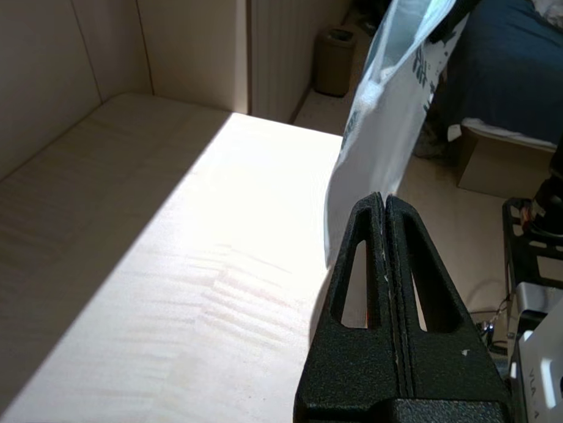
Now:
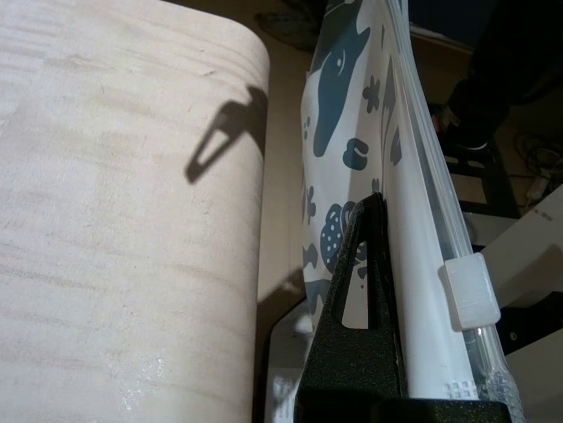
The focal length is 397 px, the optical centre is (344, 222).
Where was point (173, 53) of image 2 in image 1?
[336, 162]
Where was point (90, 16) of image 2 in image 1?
[296, 144]
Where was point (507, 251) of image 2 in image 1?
out of view
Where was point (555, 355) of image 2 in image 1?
out of view
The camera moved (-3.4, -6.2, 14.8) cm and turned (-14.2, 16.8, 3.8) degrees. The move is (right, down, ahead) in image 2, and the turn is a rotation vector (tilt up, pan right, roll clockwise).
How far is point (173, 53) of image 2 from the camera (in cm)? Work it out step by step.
Match in image 1: (336, 162)
Lens distortion: small
Corrected for the turn = (336, 162) rotated by (14.2, -16.8, -3.8) degrees = (201, 53)
Shift in x = 201 − 173 = 28 px
Pixels from centre = 201 − 344 = -143 px
Depth = (focal length × move right − pixels from centre × move ahead) ÷ shift = (397 × (-3.4) − (-143) × 14.8) ÷ 28 = (-1349.8 − (-2116.4)) ÷ 28 = 766.6 ÷ 28 = 27.4 cm
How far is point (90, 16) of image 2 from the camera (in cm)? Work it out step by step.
Match in image 1: (296, 144)
Lens distortion: small
Corrected for the turn = (296, 144) rotated by (14.2, -16.8, -3.8) degrees = (149, 29)
Shift in x = 149 − 90 = 59 px
Pixels from centre = 149 − 344 = -195 px
Depth = (focal length × move right − pixels from centre × move ahead) ÷ shift = (397 × (-3.4) − (-195) × 14.8) ÷ 59 = (-1349.8 − (-2886)) ÷ 59 = 1536.2 ÷ 59 = 26.0 cm
